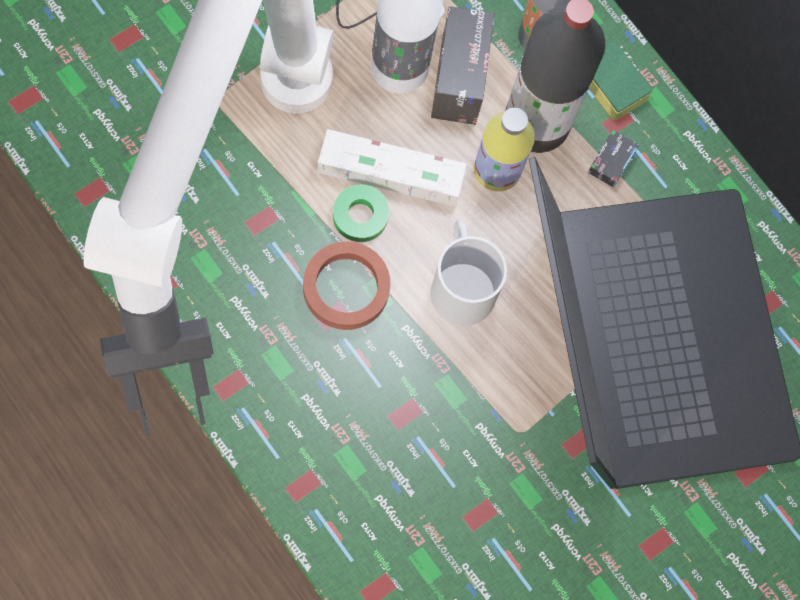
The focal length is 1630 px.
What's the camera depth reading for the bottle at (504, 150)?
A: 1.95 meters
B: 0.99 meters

A

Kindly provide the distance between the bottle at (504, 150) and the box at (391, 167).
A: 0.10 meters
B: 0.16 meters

B

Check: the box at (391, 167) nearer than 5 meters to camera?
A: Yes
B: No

A

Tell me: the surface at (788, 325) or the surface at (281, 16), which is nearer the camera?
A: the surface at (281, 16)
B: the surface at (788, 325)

A

